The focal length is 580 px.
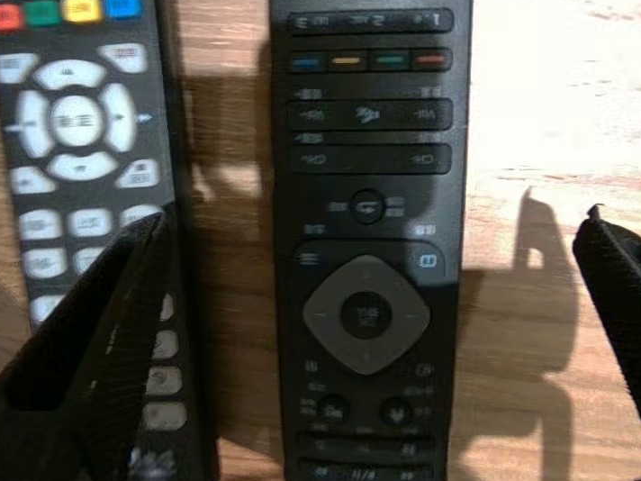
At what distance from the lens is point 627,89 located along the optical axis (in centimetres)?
15.0

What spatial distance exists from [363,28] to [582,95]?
6.1 cm

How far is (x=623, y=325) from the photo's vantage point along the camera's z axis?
9.9 centimetres

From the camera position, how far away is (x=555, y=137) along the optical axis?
0.508ft

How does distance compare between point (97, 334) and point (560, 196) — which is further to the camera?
point (560, 196)

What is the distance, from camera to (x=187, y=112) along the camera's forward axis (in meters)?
0.164

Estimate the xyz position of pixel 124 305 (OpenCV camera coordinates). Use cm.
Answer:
(-3.1, 1.0, 9.1)

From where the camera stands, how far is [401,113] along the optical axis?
0.139 m

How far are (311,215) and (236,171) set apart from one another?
0.032m

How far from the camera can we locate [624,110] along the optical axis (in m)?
0.151

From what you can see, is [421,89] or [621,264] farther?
[421,89]

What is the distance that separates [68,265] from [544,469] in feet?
0.494

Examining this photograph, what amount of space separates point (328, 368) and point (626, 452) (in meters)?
0.093

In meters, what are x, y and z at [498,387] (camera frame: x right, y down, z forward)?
(0.052, 0.043, 0.171)

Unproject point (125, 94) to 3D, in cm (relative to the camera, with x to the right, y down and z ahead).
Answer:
(-5.0, -3.7, 14.7)

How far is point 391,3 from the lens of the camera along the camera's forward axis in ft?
0.443

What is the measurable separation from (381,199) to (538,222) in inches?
1.90

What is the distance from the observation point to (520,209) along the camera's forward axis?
0.160 metres

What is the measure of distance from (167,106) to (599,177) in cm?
11.6

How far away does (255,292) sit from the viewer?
0.174 metres

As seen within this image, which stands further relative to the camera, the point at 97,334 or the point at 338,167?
the point at 338,167
